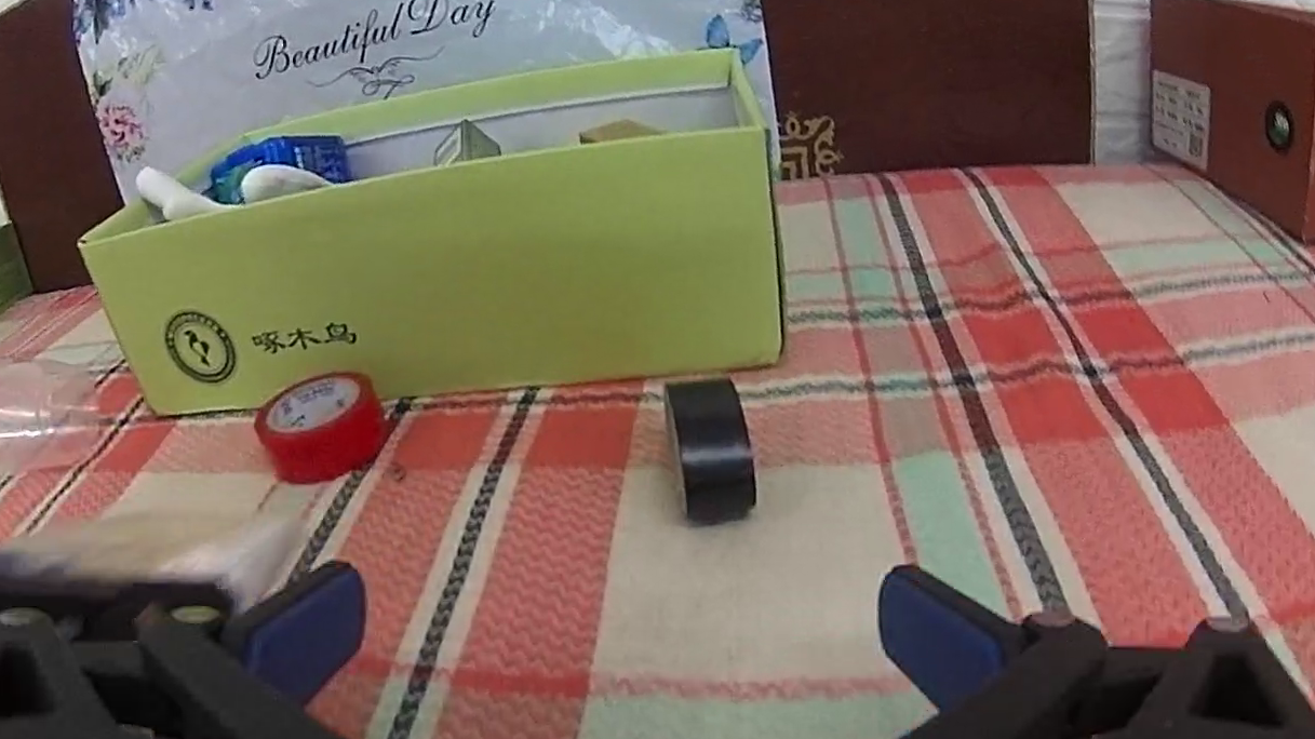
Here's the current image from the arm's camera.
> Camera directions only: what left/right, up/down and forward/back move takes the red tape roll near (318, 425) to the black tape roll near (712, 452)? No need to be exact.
12 cm to the right; 0 cm down; 5 cm back
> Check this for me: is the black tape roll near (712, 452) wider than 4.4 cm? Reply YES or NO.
NO
